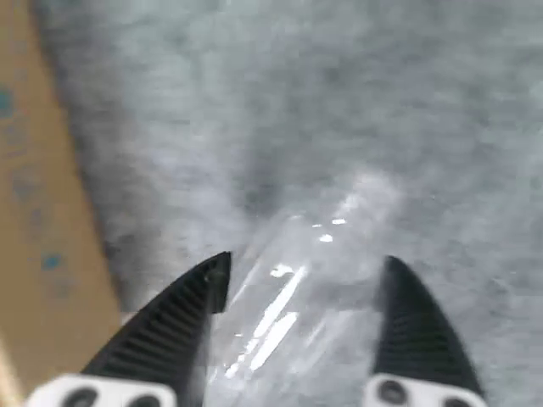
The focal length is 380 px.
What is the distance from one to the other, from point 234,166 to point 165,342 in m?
0.06

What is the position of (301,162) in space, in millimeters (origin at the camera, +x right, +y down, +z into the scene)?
(8, -14, 130)

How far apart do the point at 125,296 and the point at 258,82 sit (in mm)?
98

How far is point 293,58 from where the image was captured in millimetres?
119

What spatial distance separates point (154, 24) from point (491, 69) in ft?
0.34

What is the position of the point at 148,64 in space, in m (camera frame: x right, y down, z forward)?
(-0.041, -0.045, 0.122)

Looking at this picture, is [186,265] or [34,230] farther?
[186,265]

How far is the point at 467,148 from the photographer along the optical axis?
126 mm

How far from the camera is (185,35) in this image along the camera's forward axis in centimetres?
11.8

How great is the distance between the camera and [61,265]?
4.70 inches

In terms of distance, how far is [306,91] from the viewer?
12.2 centimetres

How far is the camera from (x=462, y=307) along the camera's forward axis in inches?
5.80

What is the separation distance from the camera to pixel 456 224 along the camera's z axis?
135 mm

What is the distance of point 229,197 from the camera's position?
0.446 feet

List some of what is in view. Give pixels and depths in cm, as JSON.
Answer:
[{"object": "box wall", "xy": [34, 170], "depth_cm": 11.2}]

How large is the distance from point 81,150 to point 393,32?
0.358ft
